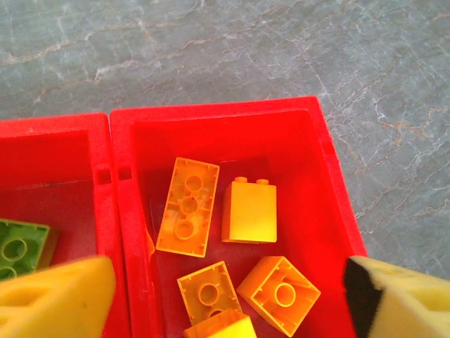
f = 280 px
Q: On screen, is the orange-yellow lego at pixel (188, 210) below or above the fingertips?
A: In the camera image, the orange-yellow lego at pixel (188, 210) is above the fingertips.
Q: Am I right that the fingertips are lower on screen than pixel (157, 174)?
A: Yes.
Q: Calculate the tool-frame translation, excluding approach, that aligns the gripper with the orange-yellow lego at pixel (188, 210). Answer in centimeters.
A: To center the orange-yellow lego at pixel (188, 210) on the tool axis, the gripper moves 2.5 centimeters to the left and 3.3 centimeters down.
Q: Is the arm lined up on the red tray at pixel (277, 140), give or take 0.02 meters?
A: No
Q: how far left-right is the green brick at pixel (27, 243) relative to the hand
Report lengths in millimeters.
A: Roughly 118 millimeters to the left.
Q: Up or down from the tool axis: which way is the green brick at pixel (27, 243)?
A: In the gripper's own frame, pointing straight at the green brick at pixel (27, 243) requires the gripper to move down.
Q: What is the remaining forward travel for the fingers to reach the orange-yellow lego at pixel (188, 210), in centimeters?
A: That'd be 8.5 centimeters.
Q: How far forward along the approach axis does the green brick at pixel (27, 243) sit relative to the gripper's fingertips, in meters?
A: About 0.057 meters, forward only.
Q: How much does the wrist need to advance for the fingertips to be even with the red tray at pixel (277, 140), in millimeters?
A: About 113 millimeters, forward only.
